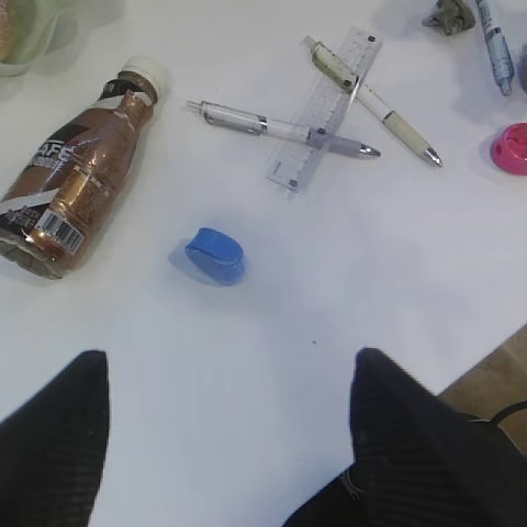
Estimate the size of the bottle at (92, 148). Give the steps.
Real size: about 16.7 cm
Endpoints: (19, 263), (149, 60)
Size in pixels = sqrt((149 - 19)^2 + (263 - 60)^2) = 241 px
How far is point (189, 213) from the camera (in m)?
0.38
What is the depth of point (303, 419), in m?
0.33
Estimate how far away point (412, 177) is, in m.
0.40
